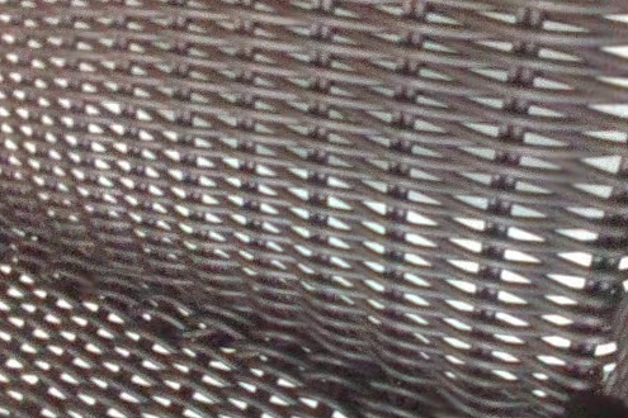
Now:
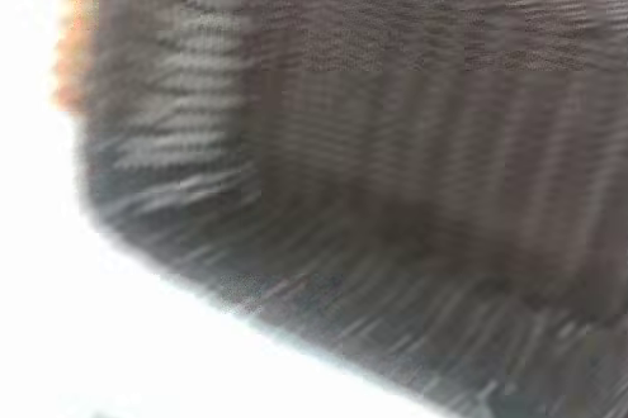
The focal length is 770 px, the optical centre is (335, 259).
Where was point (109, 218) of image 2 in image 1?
out of view
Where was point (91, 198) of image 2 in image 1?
out of view
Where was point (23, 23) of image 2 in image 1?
out of view
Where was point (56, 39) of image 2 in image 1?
out of view
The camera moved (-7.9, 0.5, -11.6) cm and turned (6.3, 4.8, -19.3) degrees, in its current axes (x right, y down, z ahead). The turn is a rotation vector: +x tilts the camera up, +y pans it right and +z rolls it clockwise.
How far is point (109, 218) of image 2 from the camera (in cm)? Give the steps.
In image 1: out of view, so can't triangulate
Depth by eye ~ 38.8 cm
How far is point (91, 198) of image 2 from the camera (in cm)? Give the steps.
In image 1: out of view, so can't triangulate
Depth by eye ~ 38.8 cm
